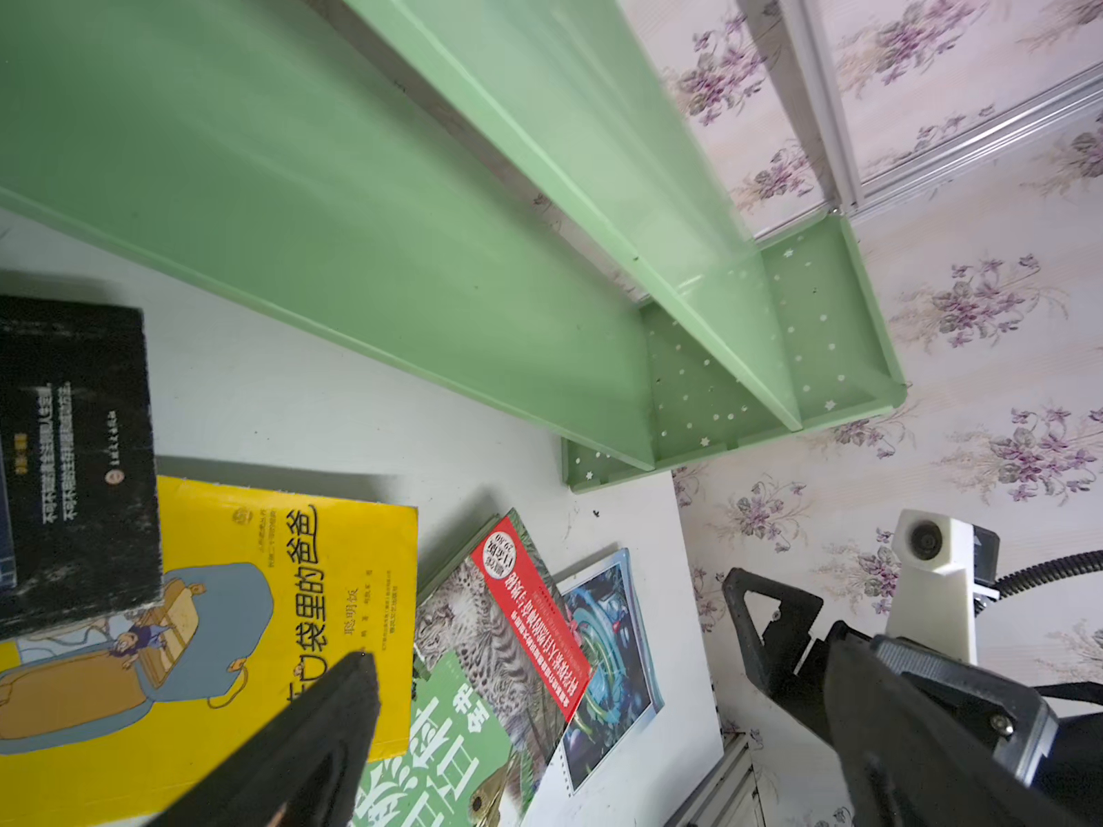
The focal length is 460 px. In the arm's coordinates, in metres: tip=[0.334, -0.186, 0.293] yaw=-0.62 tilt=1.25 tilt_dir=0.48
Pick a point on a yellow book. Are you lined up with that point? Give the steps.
Yellow book: at (98, 713)
Where the gripper would land if lowered vertically: (178, 691)
Error right in the picture ≈ -0.025 m
Error up in the picture ≈ -0.009 m
Picture right, in the arm's axes = (cos(yaw), sin(yaw)) = (cos(-0.62), sin(-0.62)) = (0.814, -0.581)
Picture up, in the arm's axes = (-sin(yaw), cos(yaw)) = (0.581, 0.814)
Move = error right × picture right + error up × picture up = -0.025 × (0.814, -0.581) + (-0.009) × (0.581, 0.814) = (-0.026, 0.007) m
Goal = tip + move = (0.334, -0.186) + (-0.026, 0.007) = (0.308, -0.179) m
Length of the move = √((-0.026)² + 0.007²) = 0.027 m
Lined up (within 0.02 m)? 0.027 ≥ 0.02, so no
